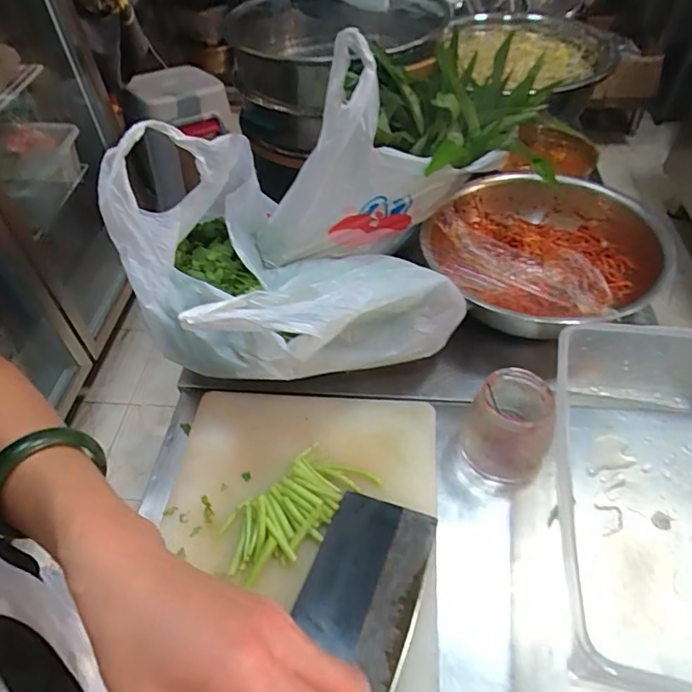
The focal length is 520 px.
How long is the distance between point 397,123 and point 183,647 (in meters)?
0.596

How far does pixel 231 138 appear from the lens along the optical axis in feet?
1.709

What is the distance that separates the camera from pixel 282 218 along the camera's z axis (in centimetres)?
61.2

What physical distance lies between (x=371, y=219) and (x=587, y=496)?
39.0 centimetres

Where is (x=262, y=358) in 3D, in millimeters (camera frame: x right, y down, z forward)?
(-86, 13, 540)

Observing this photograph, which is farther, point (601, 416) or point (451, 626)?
point (601, 416)

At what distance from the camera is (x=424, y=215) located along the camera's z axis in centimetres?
70.5

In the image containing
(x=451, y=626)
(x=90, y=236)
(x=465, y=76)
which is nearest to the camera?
(x=451, y=626)

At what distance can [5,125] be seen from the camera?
138.1 centimetres

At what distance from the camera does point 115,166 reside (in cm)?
46.6

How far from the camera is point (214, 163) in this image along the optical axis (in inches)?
19.92

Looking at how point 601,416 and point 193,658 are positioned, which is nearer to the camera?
point 193,658

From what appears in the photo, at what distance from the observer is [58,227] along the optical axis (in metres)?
1.516

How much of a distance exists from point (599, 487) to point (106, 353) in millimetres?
1579

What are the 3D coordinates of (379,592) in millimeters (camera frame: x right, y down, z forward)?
(29, 213, 454)

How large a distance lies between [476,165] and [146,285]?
0.424 meters

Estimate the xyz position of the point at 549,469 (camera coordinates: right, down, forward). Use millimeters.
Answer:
(211, 127, 542)

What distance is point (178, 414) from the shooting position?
2.079 ft

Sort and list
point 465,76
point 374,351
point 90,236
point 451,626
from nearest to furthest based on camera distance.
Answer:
point 451,626 < point 374,351 < point 465,76 < point 90,236

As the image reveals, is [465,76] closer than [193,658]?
No

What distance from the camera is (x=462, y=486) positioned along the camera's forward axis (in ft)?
1.792

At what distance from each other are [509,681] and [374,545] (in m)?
0.151

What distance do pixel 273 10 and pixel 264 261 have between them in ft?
1.364
